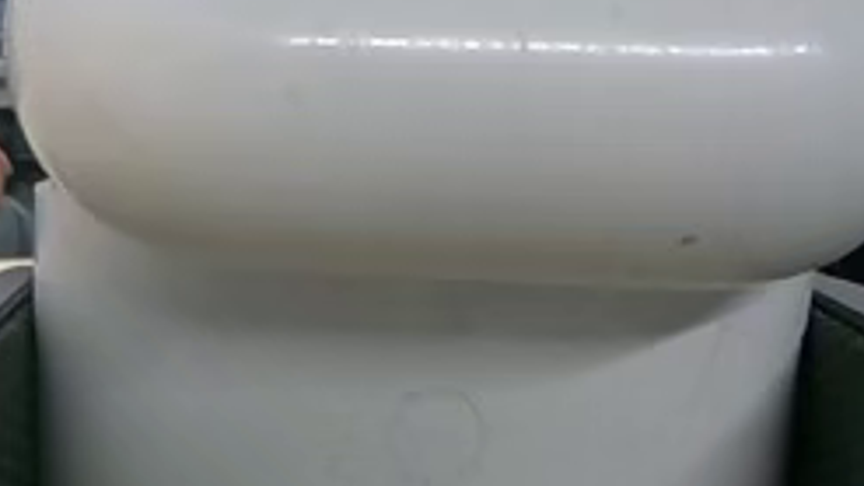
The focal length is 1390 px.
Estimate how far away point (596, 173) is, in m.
0.076
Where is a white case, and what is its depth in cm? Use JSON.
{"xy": [477, 256], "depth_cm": 8.0}
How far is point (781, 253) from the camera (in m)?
0.080
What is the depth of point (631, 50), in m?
0.076
